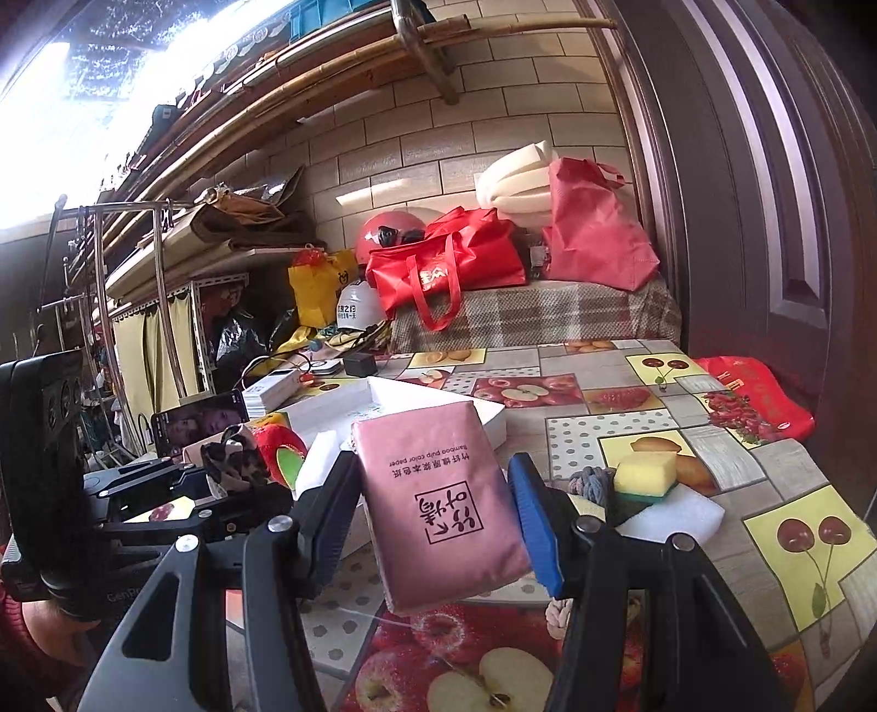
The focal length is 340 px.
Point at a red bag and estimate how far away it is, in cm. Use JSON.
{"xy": [467, 251], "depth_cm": 77.1}
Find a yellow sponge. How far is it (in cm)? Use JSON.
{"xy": [644, 475], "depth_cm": 19.7}
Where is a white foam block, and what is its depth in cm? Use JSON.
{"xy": [683, 510], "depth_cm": 17.7}
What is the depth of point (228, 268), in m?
1.01
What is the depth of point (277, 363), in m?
1.11
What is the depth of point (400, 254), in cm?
86.4
